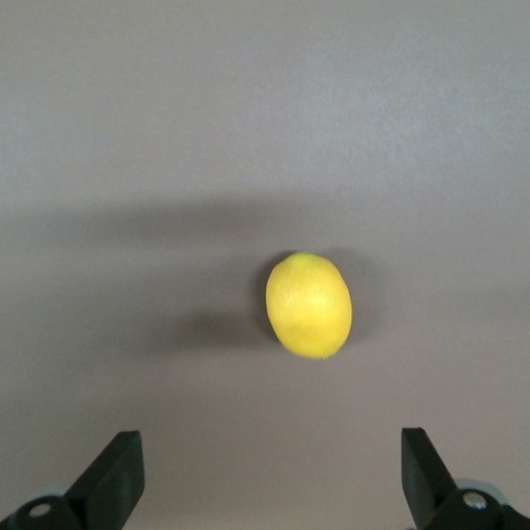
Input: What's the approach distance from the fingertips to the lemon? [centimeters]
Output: 14.5 centimeters
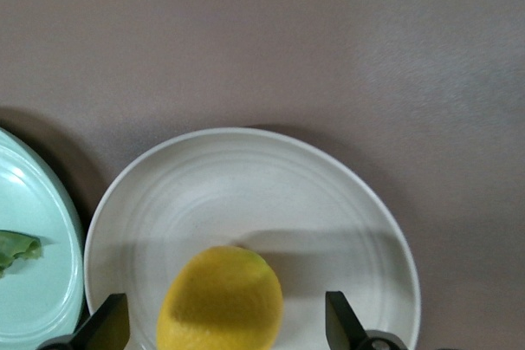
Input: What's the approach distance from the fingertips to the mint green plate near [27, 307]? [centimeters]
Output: 8.4 centimeters
